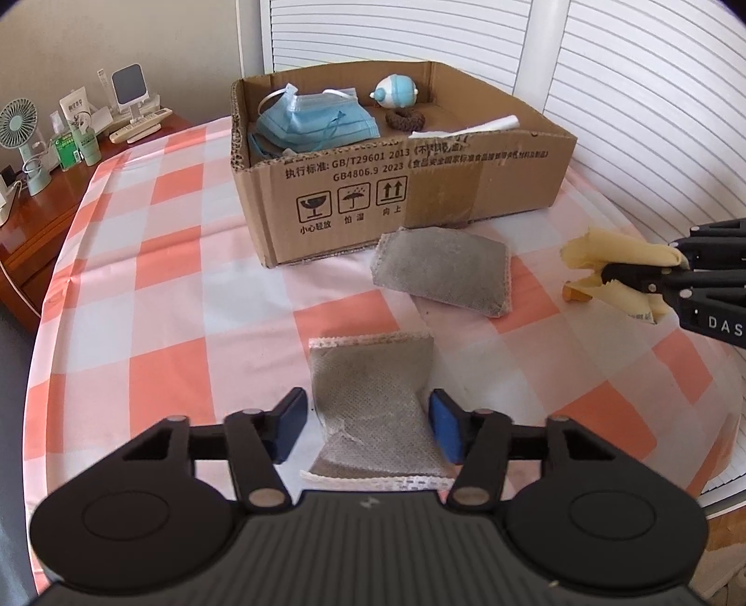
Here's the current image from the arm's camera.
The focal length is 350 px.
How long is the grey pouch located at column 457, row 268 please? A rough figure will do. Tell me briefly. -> 4 inches.
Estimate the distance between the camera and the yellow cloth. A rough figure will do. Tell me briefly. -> Approximately 6 inches.
